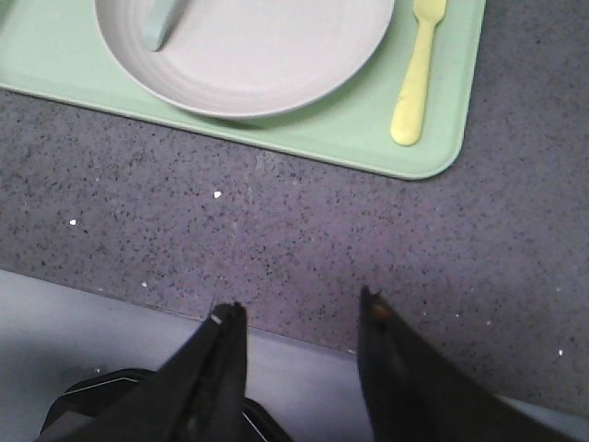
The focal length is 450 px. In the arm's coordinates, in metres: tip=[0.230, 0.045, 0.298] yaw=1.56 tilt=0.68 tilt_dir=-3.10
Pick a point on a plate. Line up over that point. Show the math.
Plate: pixel (237, 59)
Going straight down, the gripper lands at: (313, 351)
Gap right in the image ≈ -0.051 m
Gap up in the image ≈ 0.214 m
Image right, in the arm's axes = (cos(yaw), sin(yaw)) = (cos(1.56), sin(1.56)) = (0.011, 1.000)
Image up, in the arm's axes = (-sin(yaw), cos(yaw)) = (-1.000, 0.011)
Move = gap right × image right + gap up × image up = -0.051 × (0.011, 1.000) + 0.214 × (-1.000, 0.011) = (-0.215, -0.049) m
Goal = tip + move = (0.230, 0.045) + (-0.215, -0.049) = (0.015, -0.004) m
Length of the move = √((-0.215)² + (-0.049)²) = 0.221 m
Lined up already (within 0.02 m)? 0.221 ≥ 0.02, so no
